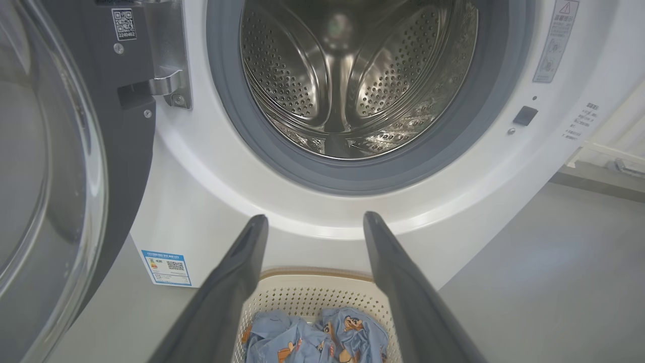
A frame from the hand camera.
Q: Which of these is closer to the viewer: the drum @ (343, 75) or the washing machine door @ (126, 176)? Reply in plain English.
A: That's the washing machine door.
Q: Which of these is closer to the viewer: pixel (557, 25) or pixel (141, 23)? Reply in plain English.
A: That's pixel (141, 23).
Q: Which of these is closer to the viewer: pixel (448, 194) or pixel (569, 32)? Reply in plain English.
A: That's pixel (569, 32).
